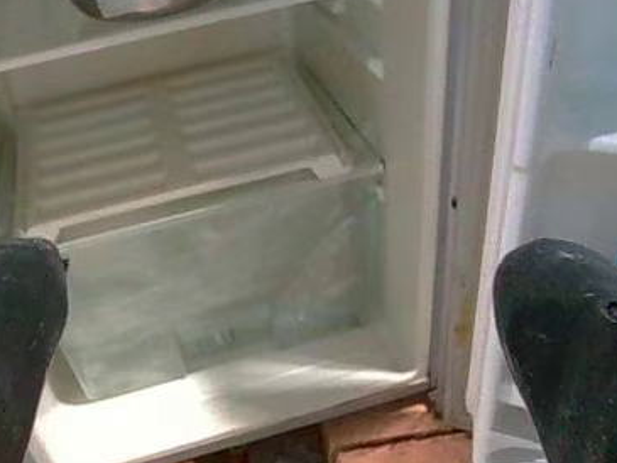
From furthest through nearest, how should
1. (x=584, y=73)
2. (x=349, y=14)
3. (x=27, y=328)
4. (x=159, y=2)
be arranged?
(x=349, y=14)
(x=159, y=2)
(x=584, y=73)
(x=27, y=328)

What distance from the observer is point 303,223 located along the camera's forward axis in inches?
26.66

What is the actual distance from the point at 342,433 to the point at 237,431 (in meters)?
0.115

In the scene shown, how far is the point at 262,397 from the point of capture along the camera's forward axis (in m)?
0.725

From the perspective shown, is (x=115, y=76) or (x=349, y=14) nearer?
(x=349, y=14)

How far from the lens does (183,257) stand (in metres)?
0.656

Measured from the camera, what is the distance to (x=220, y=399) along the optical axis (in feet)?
2.378

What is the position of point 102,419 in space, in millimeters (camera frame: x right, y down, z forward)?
(-218, 199, 705)

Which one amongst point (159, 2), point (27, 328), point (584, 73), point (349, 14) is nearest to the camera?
point (27, 328)

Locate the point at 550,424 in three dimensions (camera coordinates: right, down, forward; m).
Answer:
(0.030, 0.025, 0.090)

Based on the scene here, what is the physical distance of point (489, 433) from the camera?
576 mm

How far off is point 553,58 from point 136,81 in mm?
528

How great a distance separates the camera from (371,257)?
29.08 inches

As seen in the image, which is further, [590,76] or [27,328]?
[590,76]

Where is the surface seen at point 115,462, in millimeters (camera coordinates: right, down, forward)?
(-194, 233, 674)

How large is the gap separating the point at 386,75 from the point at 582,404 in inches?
21.14

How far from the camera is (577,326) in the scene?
8.3 cm

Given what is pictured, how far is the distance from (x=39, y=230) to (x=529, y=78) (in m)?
0.423

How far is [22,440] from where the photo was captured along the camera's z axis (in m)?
0.083

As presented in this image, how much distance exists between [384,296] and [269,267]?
0.140 m

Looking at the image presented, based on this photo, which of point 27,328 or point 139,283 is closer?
point 27,328

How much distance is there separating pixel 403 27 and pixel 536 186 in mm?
188

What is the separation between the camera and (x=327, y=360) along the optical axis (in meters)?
0.756
